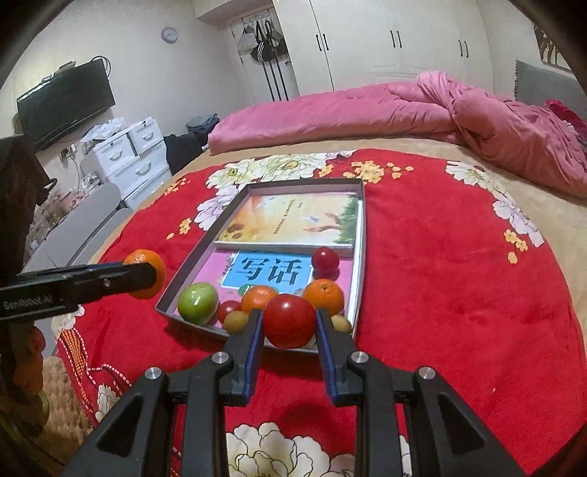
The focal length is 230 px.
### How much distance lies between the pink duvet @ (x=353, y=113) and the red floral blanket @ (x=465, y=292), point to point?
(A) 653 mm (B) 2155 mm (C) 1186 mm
A

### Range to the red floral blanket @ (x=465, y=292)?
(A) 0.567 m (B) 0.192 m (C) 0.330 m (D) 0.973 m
B

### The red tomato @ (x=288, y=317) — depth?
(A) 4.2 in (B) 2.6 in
A

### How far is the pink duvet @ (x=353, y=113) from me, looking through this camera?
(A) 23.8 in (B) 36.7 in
A

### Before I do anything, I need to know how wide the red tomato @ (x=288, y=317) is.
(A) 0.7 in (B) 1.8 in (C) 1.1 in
C

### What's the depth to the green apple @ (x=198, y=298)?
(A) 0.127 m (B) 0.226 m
B

